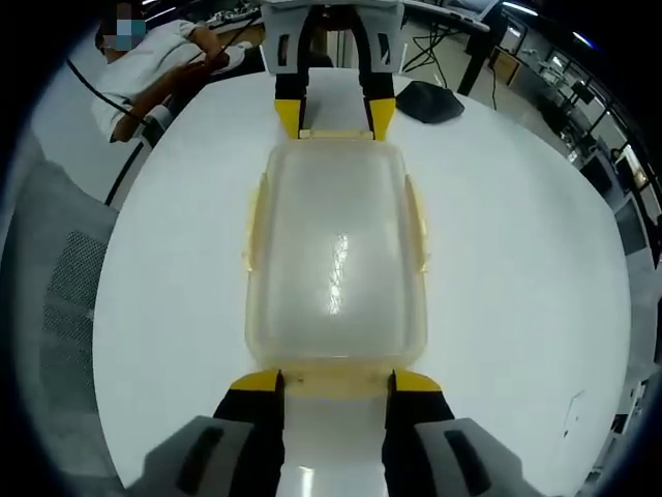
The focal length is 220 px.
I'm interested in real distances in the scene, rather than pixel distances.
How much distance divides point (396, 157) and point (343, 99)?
11.3 cm

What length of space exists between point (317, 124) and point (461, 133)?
17.1 cm

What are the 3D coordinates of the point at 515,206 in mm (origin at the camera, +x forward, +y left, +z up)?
(163, -193, 60)

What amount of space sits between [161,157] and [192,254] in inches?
6.43

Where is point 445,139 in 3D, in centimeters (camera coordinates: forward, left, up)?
(18.5, -12.3, 13.5)

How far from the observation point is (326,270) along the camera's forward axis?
13.2cm

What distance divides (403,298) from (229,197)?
0.154 meters

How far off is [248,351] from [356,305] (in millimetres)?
76

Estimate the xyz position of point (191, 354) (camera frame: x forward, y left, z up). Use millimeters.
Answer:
(124, 102, -66)

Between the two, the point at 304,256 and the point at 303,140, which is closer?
the point at 304,256

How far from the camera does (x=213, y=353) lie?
125 millimetres

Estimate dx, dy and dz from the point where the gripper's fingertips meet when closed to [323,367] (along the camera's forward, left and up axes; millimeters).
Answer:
(-19, 16, -1)

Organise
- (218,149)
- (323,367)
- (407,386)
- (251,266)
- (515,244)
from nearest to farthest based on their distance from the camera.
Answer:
(407,386), (323,367), (251,266), (515,244), (218,149)

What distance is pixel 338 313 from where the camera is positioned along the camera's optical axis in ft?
0.408

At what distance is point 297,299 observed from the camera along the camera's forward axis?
12.7 centimetres

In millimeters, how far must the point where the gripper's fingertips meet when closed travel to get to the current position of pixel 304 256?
67

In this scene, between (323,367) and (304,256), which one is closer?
(323,367)

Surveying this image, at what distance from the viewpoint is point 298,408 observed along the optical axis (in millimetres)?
116

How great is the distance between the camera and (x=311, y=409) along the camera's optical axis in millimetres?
116

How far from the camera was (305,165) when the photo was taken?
156 millimetres

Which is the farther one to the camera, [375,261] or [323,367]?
[375,261]

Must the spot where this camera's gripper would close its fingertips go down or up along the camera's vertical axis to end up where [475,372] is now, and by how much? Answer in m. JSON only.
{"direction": "down", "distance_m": 0.024}

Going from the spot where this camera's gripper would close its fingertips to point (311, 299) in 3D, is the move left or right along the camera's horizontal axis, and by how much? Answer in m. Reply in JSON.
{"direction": "left", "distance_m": 0.023}

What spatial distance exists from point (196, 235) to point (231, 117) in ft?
0.521

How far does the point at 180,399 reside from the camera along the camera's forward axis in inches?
4.44

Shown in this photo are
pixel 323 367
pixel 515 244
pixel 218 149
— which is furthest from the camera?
pixel 218 149

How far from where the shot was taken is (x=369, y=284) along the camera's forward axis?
0.131 metres
